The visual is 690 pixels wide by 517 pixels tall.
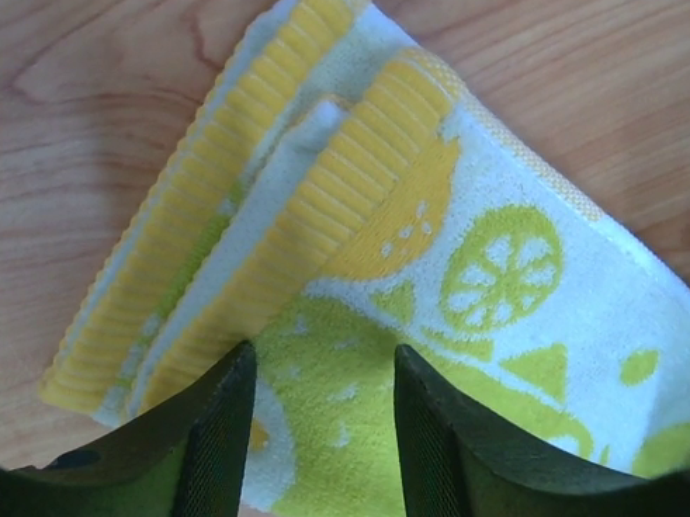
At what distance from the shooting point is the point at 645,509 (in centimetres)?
3.8

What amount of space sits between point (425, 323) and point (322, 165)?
54 millimetres

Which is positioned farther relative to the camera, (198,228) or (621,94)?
(621,94)

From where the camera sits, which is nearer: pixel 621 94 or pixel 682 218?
pixel 621 94

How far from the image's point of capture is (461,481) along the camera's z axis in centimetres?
7.4

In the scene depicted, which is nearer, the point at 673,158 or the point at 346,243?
the point at 346,243

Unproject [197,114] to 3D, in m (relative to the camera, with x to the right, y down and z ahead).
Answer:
(-0.034, -0.033, 0.127)

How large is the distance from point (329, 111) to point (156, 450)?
0.082 m

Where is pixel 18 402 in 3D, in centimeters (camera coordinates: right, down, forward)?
(-8.7, 3.8, 14.1)

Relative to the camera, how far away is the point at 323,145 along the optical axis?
12.7cm

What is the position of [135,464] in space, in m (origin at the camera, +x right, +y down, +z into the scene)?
(-0.028, 0.027, 0.070)

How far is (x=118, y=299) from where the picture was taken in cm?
13.2

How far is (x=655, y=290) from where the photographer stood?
0.564 feet

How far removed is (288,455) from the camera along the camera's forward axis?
152 mm

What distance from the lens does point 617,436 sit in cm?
19.0

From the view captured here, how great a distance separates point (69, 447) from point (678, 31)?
20.5cm

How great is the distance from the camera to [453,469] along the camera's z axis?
0.259 ft

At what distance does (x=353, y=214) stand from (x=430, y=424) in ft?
0.183

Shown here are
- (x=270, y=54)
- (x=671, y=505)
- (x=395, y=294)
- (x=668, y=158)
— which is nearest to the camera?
(x=671, y=505)

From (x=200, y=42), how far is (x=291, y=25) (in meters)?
0.021

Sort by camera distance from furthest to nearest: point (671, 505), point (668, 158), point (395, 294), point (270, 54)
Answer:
point (668, 158) → point (395, 294) → point (270, 54) → point (671, 505)

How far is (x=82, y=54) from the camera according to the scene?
4.63 inches

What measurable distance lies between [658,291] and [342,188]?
0.110m
